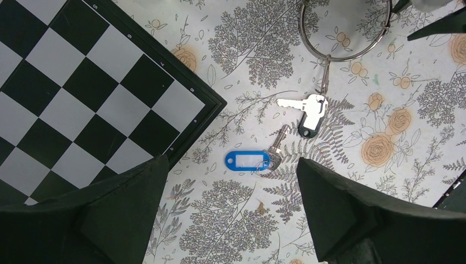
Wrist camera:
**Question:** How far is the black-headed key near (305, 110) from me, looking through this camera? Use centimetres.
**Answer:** 25.5

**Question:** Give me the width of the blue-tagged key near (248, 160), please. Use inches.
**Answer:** 0.9

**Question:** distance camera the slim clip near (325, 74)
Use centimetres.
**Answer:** 24.9

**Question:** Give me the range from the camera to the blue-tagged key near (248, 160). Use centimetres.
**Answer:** 25.8

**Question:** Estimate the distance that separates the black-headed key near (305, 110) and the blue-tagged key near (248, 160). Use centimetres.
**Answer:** 8.2

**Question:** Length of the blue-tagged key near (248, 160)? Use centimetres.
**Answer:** 4.9

